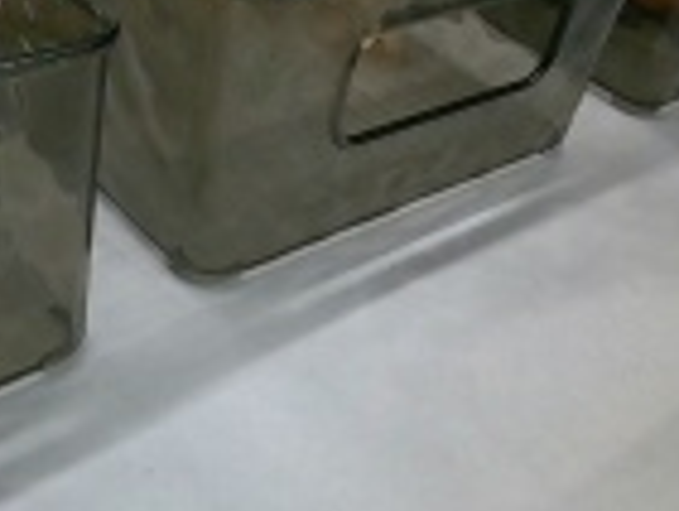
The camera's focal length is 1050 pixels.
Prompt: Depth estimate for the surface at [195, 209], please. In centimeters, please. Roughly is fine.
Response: 24

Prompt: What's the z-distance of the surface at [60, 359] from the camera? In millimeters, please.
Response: 224

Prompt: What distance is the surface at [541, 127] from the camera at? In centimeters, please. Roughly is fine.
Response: 32

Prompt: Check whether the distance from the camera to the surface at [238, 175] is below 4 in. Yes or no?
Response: no

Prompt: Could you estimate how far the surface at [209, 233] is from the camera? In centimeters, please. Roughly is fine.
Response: 24

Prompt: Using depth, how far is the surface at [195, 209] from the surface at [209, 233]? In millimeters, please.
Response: 7

